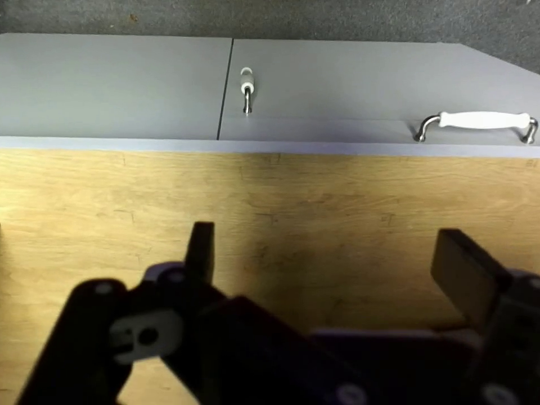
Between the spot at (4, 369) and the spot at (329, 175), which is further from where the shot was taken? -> The spot at (4, 369)
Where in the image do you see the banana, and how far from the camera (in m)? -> Not found
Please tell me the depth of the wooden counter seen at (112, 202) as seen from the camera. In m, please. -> 0.414 m
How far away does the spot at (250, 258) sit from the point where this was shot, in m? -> 0.462 m
